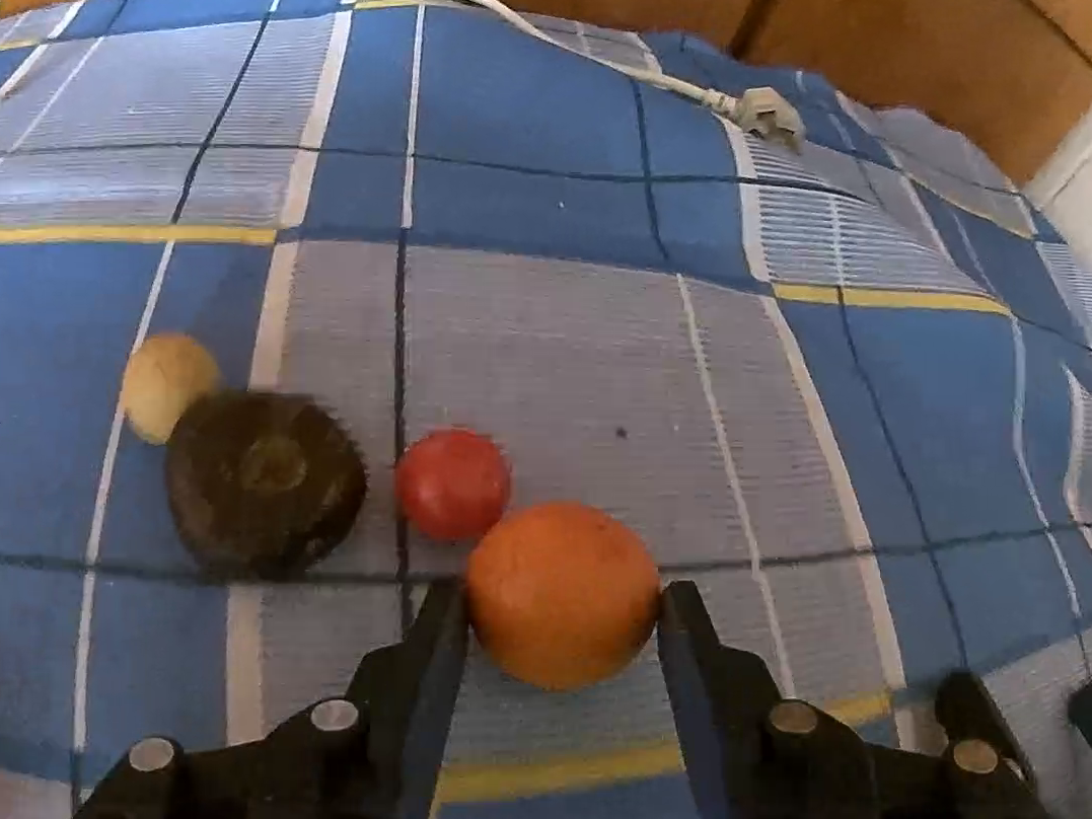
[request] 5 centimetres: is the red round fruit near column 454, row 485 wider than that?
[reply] Nope.
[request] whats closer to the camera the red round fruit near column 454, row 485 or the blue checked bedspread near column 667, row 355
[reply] The red round fruit.
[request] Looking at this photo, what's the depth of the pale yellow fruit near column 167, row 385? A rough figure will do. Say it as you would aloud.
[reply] Twelve centimetres.
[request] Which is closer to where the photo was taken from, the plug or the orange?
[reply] The orange.
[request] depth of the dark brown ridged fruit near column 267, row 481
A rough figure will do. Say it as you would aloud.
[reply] Eleven centimetres.
